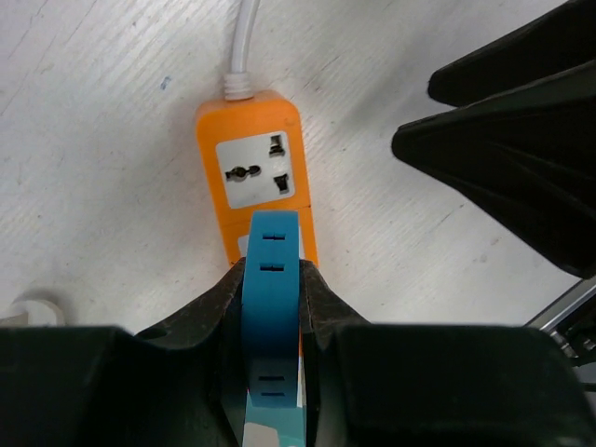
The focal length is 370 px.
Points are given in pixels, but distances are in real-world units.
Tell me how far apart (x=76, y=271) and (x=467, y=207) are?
254 mm

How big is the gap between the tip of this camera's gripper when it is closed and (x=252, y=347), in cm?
4.8

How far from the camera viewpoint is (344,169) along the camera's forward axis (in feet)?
0.724

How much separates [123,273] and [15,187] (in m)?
0.070

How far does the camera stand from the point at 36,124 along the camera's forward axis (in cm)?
17.3

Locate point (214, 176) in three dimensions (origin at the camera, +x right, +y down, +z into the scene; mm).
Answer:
(-36, -24, 173)

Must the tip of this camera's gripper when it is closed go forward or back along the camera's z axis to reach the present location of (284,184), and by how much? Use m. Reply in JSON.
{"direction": "forward", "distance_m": 0.033}

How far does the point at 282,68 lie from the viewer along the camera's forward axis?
188mm

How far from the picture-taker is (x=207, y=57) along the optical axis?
7.00 inches

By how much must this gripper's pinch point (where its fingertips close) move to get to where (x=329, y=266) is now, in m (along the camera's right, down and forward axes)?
(0.031, 0.010, 0.100)

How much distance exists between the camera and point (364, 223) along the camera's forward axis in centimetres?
24.1

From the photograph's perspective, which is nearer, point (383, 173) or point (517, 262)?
point (383, 173)

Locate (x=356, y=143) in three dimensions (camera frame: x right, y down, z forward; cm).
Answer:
(3.8, -4.9, 21.5)

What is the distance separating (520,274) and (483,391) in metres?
0.318

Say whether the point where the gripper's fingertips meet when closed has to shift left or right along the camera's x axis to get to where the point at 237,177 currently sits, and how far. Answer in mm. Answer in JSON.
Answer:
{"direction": "left", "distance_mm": 21}

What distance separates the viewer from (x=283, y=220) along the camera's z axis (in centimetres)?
12.7

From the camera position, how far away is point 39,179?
0.602 feet

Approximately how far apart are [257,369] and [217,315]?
3.1 centimetres

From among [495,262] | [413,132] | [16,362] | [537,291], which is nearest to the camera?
[16,362]

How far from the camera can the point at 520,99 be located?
0.106 metres

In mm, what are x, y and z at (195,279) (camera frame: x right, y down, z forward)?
(-60, 33, 229)

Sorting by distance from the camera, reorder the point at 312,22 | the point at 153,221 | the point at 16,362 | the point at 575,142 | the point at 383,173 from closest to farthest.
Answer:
the point at 16,362 → the point at 575,142 → the point at 312,22 → the point at 153,221 → the point at 383,173

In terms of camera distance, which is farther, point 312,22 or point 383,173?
point 383,173

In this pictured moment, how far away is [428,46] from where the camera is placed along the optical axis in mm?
200

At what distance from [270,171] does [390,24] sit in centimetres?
10.2

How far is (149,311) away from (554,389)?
234 millimetres

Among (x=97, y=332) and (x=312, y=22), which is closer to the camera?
(x=97, y=332)
